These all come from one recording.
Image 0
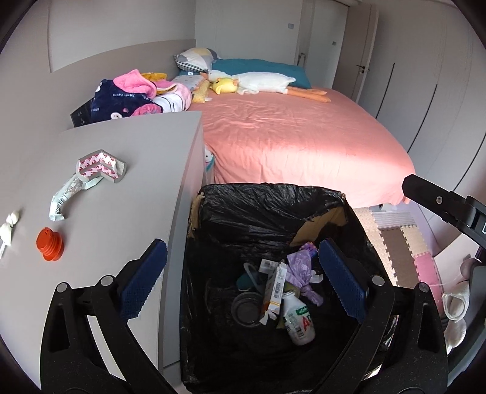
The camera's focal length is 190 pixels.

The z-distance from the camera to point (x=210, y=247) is 35 cm.
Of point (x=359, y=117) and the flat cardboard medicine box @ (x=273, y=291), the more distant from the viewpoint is point (x=359, y=117).
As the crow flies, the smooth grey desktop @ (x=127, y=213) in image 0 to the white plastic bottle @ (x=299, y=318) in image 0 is 40 cm.
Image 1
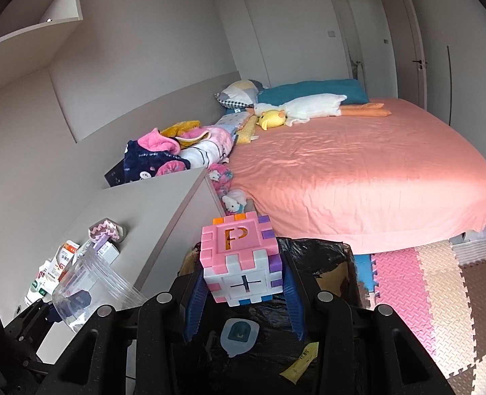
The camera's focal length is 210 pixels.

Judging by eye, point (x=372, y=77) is 285 cm from the camera.
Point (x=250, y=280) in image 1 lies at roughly 10 cm from the camera.
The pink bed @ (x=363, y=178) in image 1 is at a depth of 76 cm.
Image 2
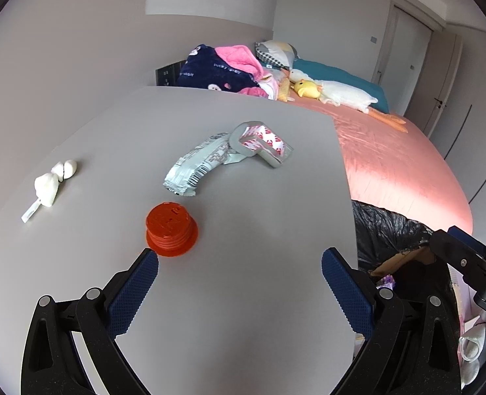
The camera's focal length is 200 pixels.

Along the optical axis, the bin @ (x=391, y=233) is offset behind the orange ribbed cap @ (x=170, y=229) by 20 cm.
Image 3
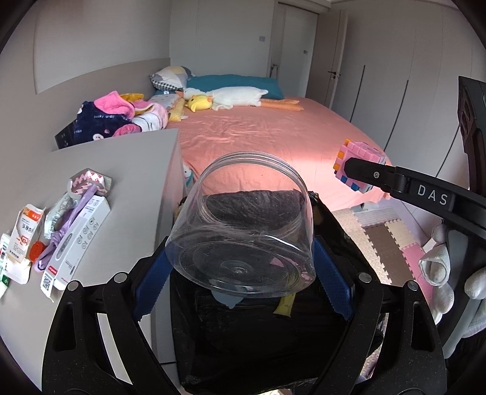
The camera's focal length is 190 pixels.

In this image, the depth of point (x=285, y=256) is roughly 9 cm.
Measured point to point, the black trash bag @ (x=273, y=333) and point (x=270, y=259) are 38 cm apart.
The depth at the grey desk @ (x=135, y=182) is 28 cm.
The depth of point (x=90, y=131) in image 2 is 28 cm.
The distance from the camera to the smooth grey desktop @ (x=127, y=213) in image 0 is 21 cm.
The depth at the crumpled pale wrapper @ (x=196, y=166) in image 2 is 18 cm.
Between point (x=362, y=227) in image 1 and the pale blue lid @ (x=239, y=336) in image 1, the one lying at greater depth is point (x=362, y=227) in image 1.
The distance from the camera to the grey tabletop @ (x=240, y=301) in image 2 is 14 cm.
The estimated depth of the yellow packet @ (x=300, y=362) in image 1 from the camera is 31 cm.
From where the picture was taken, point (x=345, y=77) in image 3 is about 204 cm away.
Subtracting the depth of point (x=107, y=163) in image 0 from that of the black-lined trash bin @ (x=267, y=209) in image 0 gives 17 cm.
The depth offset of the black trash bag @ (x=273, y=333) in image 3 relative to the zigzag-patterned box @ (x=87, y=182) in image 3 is 12 cm.
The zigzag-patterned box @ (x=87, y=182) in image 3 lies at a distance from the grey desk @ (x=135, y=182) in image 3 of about 9 cm.
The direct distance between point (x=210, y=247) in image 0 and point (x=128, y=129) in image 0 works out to 32 cm.
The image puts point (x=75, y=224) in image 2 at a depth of 16 cm.
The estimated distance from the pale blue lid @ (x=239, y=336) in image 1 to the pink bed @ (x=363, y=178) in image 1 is 75 cm.
